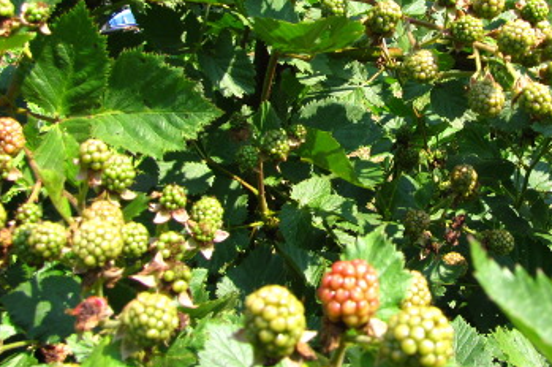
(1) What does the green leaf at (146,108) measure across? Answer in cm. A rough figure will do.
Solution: 4
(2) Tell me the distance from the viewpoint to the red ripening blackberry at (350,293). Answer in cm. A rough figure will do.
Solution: 24
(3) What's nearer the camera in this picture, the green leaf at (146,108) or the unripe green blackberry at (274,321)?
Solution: unripe green blackberry
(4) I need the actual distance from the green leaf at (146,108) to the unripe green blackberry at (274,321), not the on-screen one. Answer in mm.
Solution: 137
